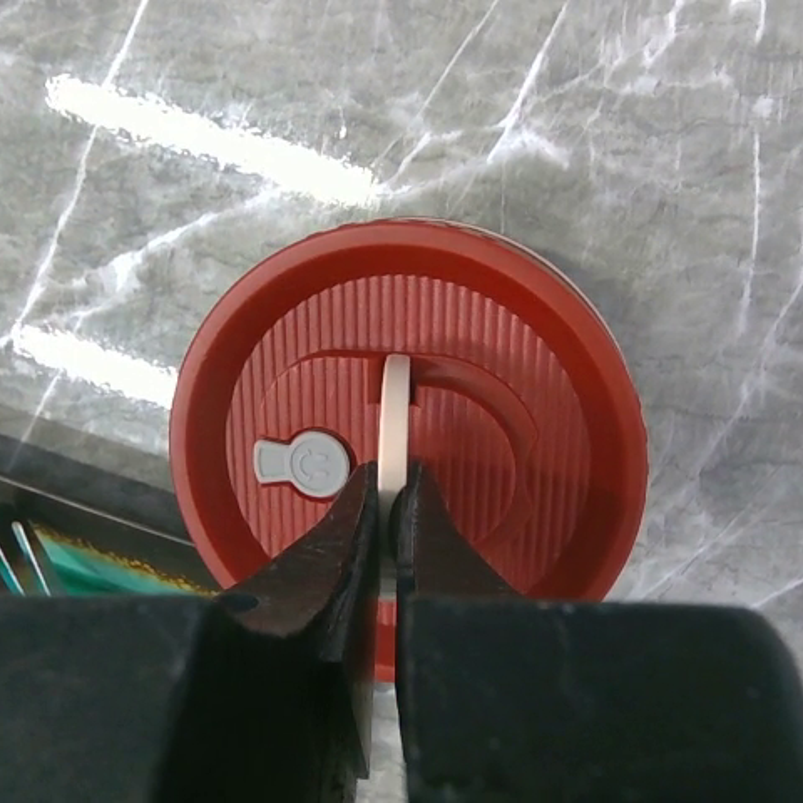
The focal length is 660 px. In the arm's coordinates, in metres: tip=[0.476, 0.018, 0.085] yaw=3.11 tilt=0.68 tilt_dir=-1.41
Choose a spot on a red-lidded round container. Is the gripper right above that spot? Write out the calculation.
Red-lidded round container: at (524, 402)
Spot straight below the gripper: (437, 409)
Offset right in the picture: about 0.028 m
Offset up in the picture: about 0.017 m
Picture right, in the arm's axes = (cos(yaw), sin(yaw)) = (cos(3.11), sin(3.11)) = (-1.000, 0.032)
Picture up, in the arm's axes = (-sin(yaw), cos(yaw)) = (-0.032, -1.000)
Move = offset right * picture right + offset up * picture up = 0.028 * (-1.000, 0.032) + 0.017 * (-0.032, -1.000) = (-0.029, -0.016) m
Target = tip + move = (0.476, 0.018) + (-0.029, -0.016) = (0.447, 0.002) m
Length of the move = sqrt((-0.029)^2 + (-0.016)^2) = 0.033 m
Lined up (within 0.02 m)? 0.033 >= 0.02, so no
